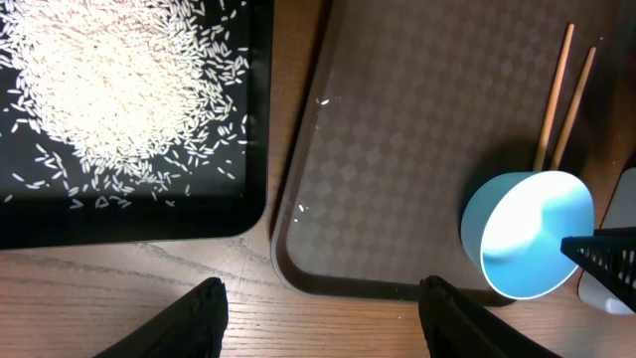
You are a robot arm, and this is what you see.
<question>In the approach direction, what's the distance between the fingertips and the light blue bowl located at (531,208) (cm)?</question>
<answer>About 20.9 cm</answer>
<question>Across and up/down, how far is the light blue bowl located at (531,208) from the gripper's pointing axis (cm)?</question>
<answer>21.4 cm right; 9.7 cm down</answer>
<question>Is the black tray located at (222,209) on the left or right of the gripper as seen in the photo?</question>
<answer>Left</answer>
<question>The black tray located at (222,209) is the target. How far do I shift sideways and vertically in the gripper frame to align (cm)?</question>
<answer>7.2 cm left; 5.3 cm down</answer>
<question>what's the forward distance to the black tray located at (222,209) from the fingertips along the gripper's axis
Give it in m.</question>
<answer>About 0.134 m</answer>
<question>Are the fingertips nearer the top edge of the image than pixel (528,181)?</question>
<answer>No</answer>
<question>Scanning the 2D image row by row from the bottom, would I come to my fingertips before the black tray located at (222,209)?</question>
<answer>Yes</answer>
